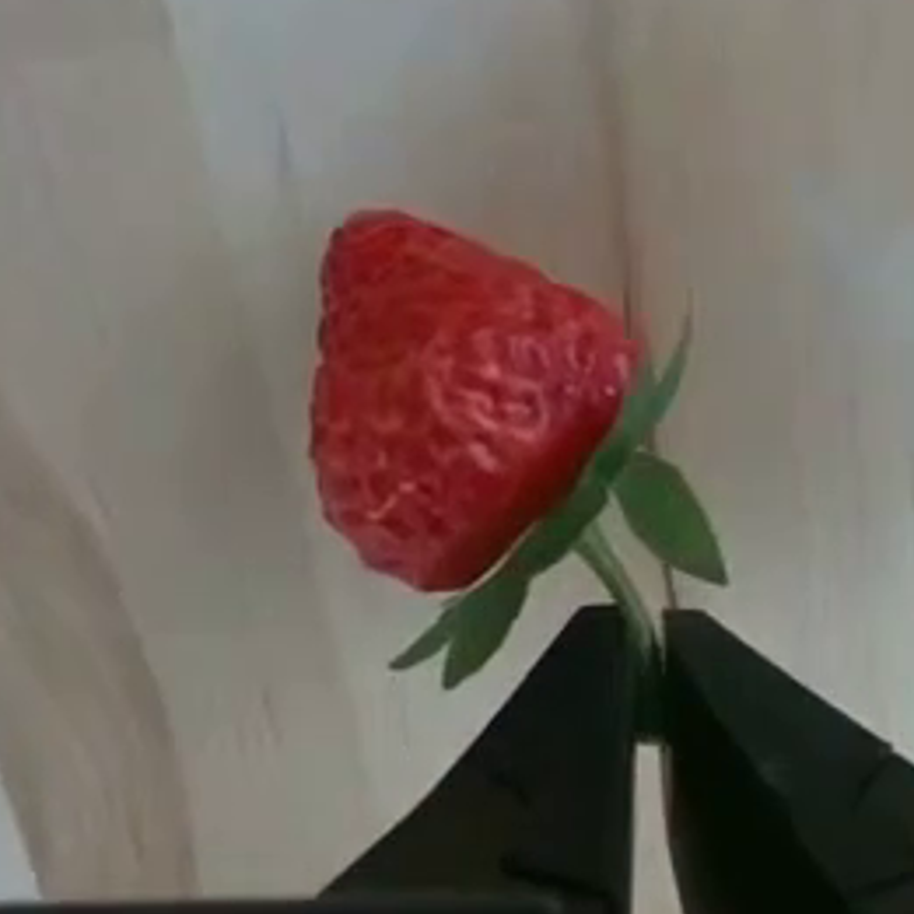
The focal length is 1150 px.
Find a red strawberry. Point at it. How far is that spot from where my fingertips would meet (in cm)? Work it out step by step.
Where the fingertips would meet: at (671, 656), depth ≈ 10.9 cm
Red strawberry: at (478, 358), depth ≈ 10.8 cm
Ahead = object depth - fingertip depth = 10.8 - 10.9 = -0.1 cm
Right of the fingertips ≈ -1.8 cm
Down from the fingertips ≈ -2.8 cm
Distance = √(ahead² + right² + down²) = √((-0.1)² + (-1.8)² + (-2.8)²) = 3.3 cm
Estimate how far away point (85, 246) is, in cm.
12.5
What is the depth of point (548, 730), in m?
0.079
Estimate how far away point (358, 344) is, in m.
0.114
